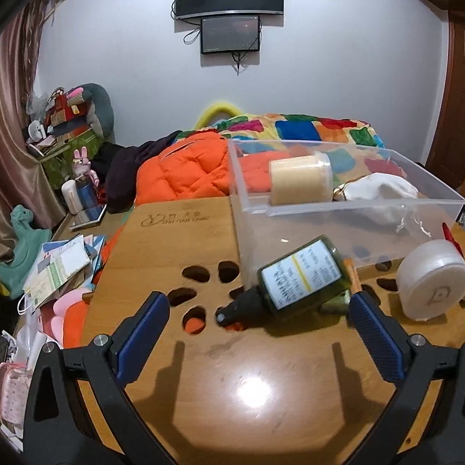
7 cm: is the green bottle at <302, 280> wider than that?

No

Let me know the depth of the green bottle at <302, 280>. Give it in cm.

12 cm

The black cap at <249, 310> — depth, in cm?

14 cm

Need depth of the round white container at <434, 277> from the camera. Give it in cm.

11 cm

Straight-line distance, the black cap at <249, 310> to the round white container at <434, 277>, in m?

0.13 m

